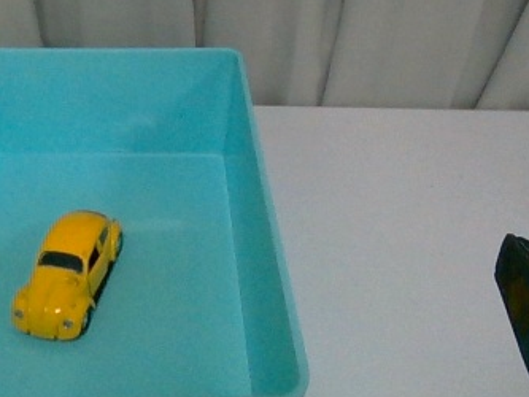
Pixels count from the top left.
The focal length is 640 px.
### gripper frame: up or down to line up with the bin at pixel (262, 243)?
down

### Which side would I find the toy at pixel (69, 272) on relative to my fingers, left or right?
left

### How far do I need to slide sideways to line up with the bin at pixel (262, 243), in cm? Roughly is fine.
right: 4 cm

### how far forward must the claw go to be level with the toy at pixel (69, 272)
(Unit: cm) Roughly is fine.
around 20 cm

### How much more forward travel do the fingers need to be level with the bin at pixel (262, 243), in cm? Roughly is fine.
around 17 cm

